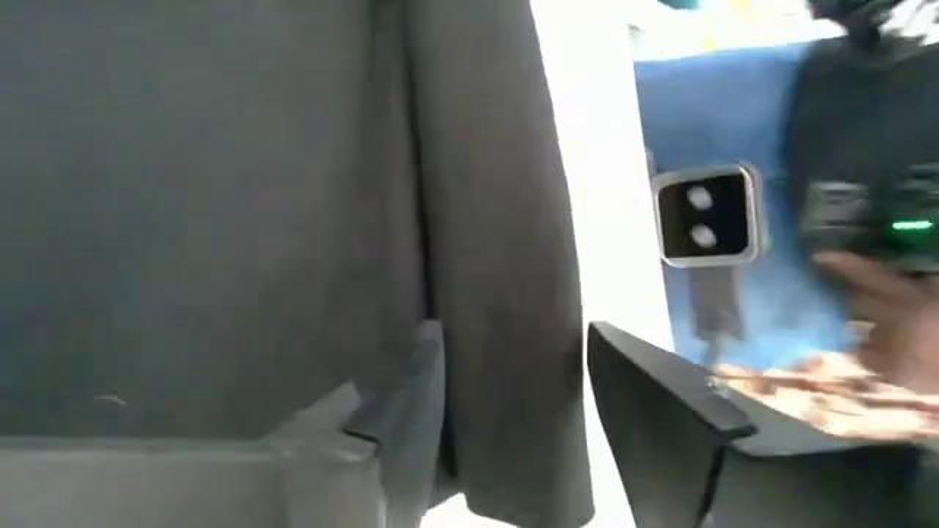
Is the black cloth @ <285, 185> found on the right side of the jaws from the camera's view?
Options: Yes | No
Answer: No
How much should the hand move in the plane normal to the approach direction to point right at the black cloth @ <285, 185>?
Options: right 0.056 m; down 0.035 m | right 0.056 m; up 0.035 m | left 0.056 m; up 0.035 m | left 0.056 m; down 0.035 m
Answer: left 0.056 m; up 0.035 m
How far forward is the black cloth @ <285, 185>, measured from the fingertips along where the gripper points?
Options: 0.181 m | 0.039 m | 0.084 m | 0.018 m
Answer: 0.018 m
